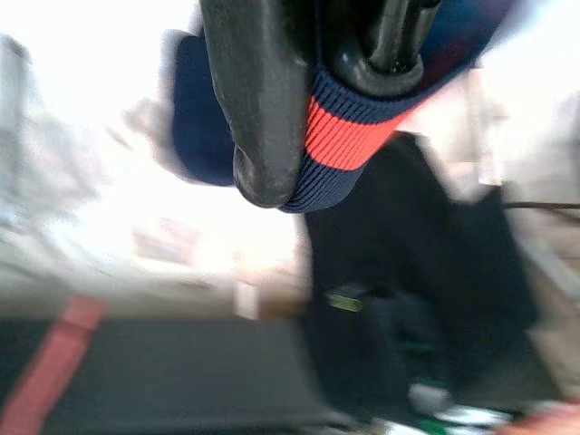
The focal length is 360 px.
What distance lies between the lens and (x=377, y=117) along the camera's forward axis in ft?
0.207

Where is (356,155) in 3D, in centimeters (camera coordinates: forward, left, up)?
(6.6, -1.2, 1.2)

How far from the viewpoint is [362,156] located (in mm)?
67

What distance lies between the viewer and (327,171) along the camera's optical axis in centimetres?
6.9

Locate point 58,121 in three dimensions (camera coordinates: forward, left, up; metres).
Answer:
(0.928, 0.587, 0.258)

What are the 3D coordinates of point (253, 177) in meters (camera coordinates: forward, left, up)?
(0.076, 0.007, 0.010)

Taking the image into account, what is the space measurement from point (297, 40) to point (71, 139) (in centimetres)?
108.2

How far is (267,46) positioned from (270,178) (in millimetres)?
25

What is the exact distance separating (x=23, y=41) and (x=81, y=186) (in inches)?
15.72

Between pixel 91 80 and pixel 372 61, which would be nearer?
pixel 372 61

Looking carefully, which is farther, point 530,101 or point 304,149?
point 530,101

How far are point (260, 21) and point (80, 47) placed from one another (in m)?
0.951

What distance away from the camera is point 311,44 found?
0.068m

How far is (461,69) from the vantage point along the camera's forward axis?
0.226ft

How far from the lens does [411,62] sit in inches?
2.51

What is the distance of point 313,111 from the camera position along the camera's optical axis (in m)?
0.064

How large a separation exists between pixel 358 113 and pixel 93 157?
1105 millimetres

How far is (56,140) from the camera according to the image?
3.164ft

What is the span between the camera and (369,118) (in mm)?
63

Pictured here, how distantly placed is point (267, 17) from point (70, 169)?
3.765 feet
